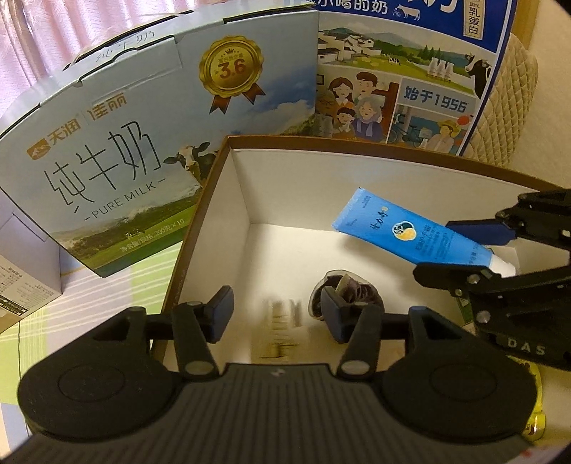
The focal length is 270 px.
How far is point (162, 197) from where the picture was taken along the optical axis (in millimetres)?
219

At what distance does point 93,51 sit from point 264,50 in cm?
14.2

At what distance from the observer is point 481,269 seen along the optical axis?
112 mm

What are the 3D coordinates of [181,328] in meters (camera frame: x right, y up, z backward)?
(-0.032, -0.033, -0.080)

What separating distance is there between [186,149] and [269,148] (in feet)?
0.215

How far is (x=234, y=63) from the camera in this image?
0.156m

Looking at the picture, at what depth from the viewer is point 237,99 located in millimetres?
180

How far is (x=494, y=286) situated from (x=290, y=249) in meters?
0.193

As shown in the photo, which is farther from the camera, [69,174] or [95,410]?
[69,174]

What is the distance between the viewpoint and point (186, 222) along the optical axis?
0.260 metres

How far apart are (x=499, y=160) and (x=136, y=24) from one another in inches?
51.45

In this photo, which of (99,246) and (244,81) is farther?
(99,246)

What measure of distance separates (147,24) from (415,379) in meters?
0.276

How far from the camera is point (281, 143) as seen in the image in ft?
0.613

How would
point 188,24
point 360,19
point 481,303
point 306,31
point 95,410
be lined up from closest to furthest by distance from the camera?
point 95,410
point 481,303
point 188,24
point 306,31
point 360,19

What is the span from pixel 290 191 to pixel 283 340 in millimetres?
130

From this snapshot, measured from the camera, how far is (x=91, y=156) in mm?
151

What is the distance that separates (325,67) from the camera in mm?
233

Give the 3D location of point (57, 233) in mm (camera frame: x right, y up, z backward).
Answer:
(-198, -5, -178)

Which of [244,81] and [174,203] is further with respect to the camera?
[174,203]

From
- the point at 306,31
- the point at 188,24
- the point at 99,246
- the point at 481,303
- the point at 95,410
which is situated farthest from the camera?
the point at 99,246

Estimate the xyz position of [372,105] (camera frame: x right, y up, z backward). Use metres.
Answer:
(0.103, 0.134, -0.257)

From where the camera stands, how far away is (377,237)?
18.0 centimetres
